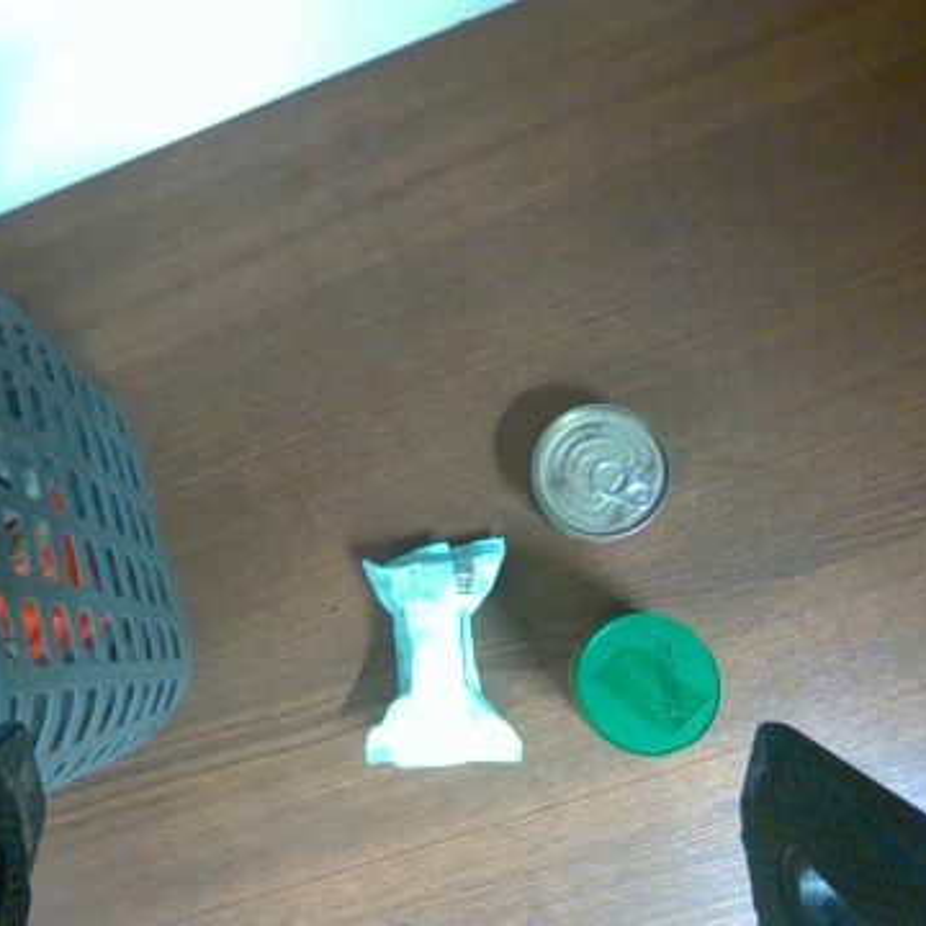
range to the tin can at (600, 466) from gripper tips ... 386 mm
